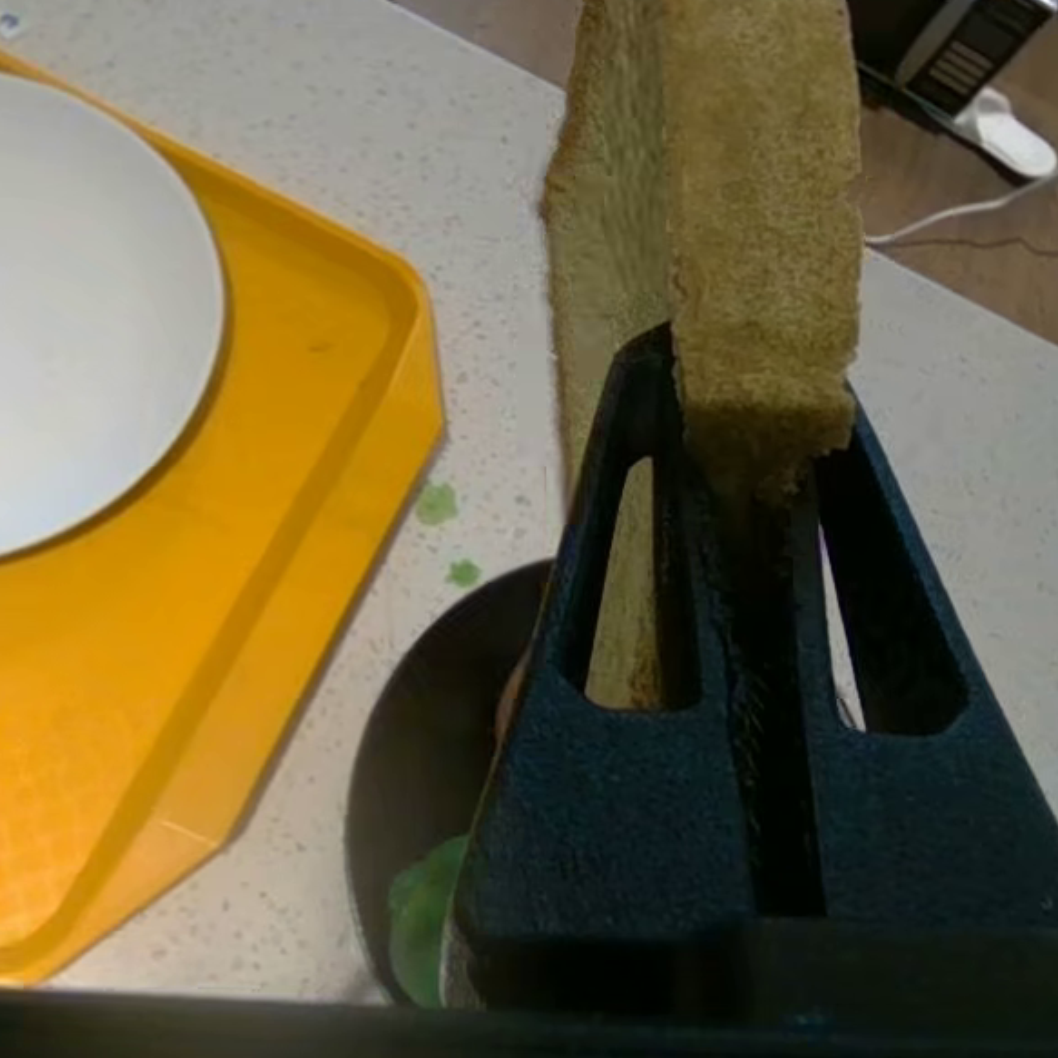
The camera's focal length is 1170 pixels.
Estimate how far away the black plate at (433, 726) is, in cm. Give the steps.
Real span ≈ 12.8 cm
Edge pixels: (364, 944), (478, 588)
Span in the image = √((478 − 364)² + (944 − 588)²) = 374 px
Distance = focal length × real span ÷ span in the image = 1170 × 12.8 ÷ 374 = 40.0 cm
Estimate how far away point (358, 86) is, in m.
0.53
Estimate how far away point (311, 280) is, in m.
0.48
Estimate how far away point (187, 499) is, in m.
0.44
